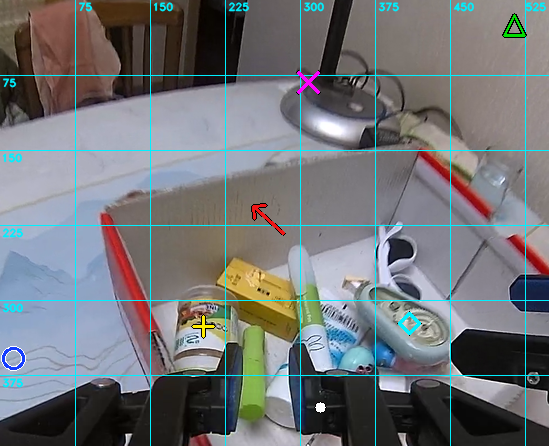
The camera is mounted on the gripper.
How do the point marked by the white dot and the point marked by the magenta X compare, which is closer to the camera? the point marked by the white dot
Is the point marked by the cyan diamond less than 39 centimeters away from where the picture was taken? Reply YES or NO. YES
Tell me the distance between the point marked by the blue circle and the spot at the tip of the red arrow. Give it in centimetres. roughly 22.4 centimeters
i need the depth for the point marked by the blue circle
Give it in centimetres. roughly 26.4 centimeters
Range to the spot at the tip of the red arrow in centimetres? roughly 31.3 centimeters
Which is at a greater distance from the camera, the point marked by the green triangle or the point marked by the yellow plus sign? the point marked by the green triangle
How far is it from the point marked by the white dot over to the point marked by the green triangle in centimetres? roughly 68.3 centimeters
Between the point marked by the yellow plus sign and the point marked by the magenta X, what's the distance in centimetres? roughly 47.7 centimeters
